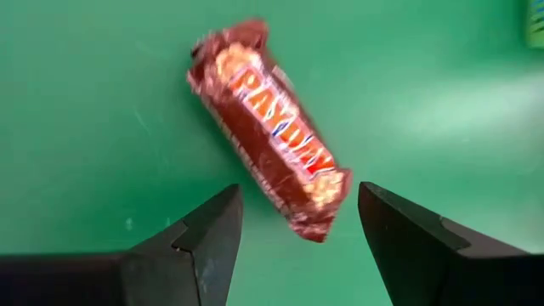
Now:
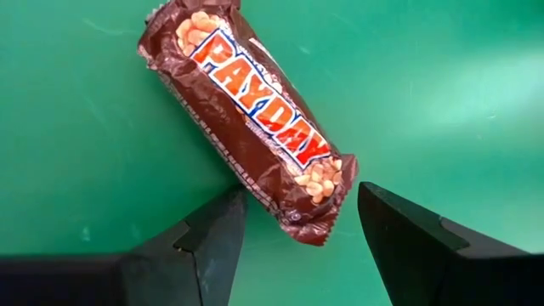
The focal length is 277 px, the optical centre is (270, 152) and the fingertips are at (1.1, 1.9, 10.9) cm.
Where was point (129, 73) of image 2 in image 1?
[168, 89]
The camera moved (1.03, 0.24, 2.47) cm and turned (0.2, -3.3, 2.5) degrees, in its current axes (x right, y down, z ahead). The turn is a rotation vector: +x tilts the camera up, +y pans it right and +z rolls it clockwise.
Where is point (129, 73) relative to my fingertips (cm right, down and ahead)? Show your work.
Same point in image 1: (168, 89)
Lens distortion: small
Without the rotation = (168, 89) rotated by (-0.2, 3.3, -2.5) degrees = (183, 95)
Parallax in x = 183 − 129 = 54 px
Pixels from centre = 183 − 270 = -87 px
Depth = (focal length × move right − pixels from centre × move ahead) ÷ parallax = (277 × 1.03 − (-87) × 2.47) ÷ 54 = (285.31 − (-214.89)) ÷ 54 = 500.2 ÷ 54 = 9.3 cm
Right of the camera = (x − centre x) × depth ÷ focal length = (129 − 270) × 9.3 ÷ 277 = -4.7 cm
Down from the camera = (y − centre y) × depth ÷ focal length = (73 − 152) × 9.3 ÷ 277 = -2.7 cm
From the fingertips = (right, down, depth) − fingertips = (-4.7, -2.7, 9.3) − (1.1, 1.9, 10.9) = (-5.8, -4.6, -1.6) cm
Is that point where the fingertips would close? no
